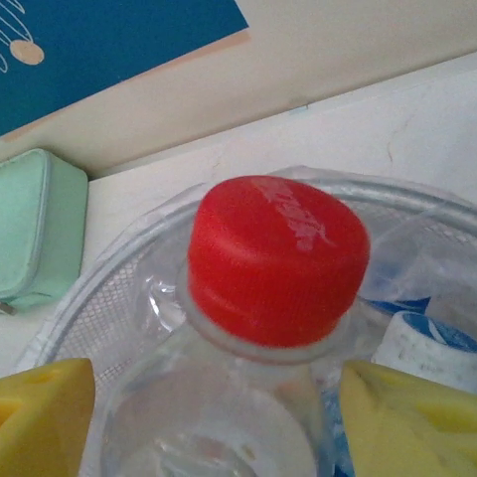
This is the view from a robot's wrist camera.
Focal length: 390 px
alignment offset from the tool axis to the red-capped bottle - right by 1 cm, up by 3 cm
